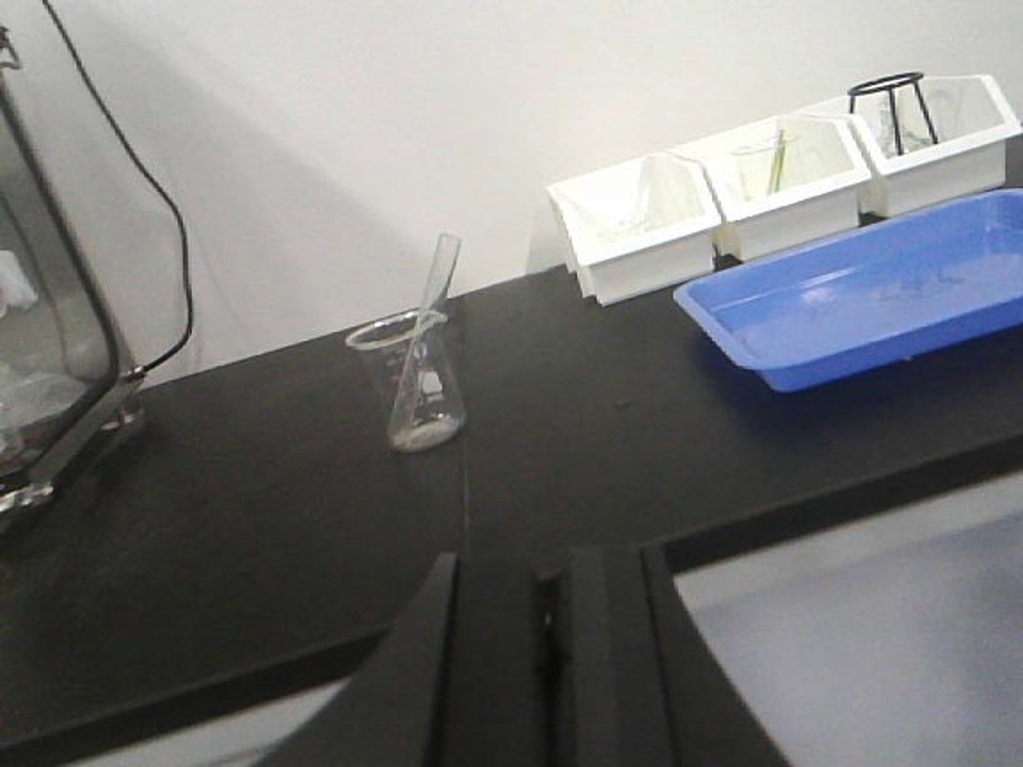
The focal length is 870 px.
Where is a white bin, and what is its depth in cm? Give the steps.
Position in the image: (649, 244)
Opposite edges: (566, 248), (712, 203)
Apparent size = sqrt((712 - 566)^2 + (248 - 203)^2) = 153 px
Real size ≈ 15.8 cm
Distance = focal length * real size / apparent size = 870 * 15.8 / 153 = 89.8 cm
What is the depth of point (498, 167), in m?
1.150
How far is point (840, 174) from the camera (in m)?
0.903
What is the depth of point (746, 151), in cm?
109.2
